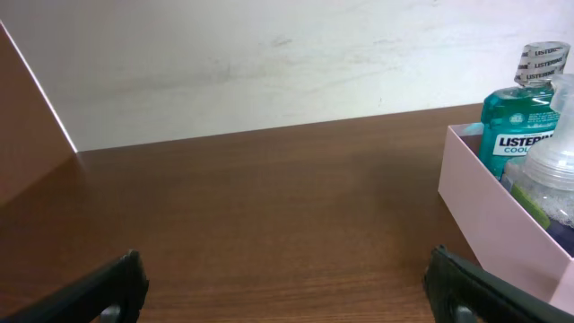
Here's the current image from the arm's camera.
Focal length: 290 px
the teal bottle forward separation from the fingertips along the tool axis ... 0.197 m.
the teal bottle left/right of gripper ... Right.
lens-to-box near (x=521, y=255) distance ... 0.216 m.
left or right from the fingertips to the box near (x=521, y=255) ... Right.
